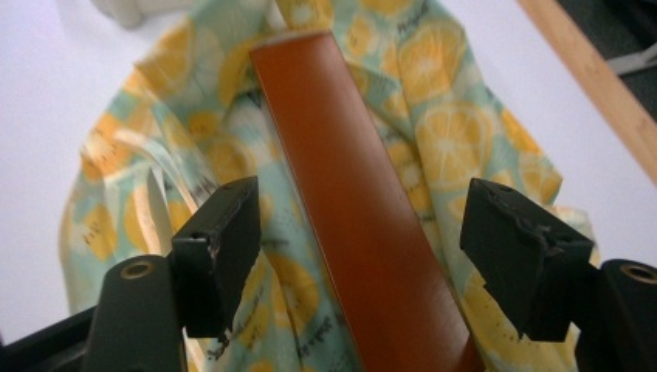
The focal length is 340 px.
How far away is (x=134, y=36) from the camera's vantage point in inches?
9.26

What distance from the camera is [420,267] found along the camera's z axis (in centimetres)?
15.0

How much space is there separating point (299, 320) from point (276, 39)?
0.513 ft

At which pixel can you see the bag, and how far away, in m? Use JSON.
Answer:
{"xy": [457, 132], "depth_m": 0.177}

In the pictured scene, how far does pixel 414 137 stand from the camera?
0.693 ft

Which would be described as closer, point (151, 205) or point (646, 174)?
point (151, 205)

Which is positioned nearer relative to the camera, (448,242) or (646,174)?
(448,242)

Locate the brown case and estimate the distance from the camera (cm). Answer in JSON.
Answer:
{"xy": [357, 202], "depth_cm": 15.8}

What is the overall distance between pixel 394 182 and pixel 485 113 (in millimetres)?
58

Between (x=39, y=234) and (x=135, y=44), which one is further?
(x=135, y=44)

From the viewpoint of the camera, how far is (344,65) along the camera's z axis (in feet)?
0.600

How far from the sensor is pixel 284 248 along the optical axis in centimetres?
19.9

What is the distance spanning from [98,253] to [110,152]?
0.059 m

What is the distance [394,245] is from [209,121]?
12.6 centimetres

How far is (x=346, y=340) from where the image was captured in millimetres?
188

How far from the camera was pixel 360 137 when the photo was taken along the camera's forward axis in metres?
0.169

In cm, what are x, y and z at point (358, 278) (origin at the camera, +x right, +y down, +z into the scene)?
(1.3, 4.0, 14.6)

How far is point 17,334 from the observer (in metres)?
0.164

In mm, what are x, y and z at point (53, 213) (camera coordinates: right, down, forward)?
(-153, 15, 186)
